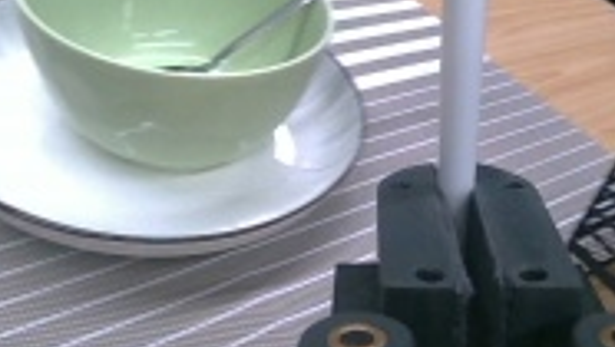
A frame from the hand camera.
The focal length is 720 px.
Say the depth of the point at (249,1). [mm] Roughly 337 mm from the viewpoint.
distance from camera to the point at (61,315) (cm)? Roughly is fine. It's about 25 cm away.
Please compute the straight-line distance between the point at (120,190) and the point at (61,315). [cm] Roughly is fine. The distance is about 6 cm.
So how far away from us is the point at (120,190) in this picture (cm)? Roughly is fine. Looks like 29 cm.
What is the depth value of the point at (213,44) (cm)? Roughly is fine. Around 34 cm.
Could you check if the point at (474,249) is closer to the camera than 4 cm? nope
